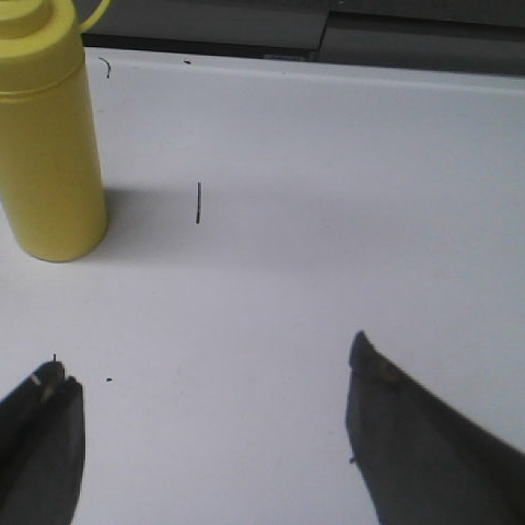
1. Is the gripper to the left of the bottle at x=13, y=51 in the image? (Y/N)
N
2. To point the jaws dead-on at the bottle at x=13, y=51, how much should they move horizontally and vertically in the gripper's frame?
It's 0.082 metres to the left and 0.069 metres up.
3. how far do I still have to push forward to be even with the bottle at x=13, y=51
0.142 metres from the fingertips.
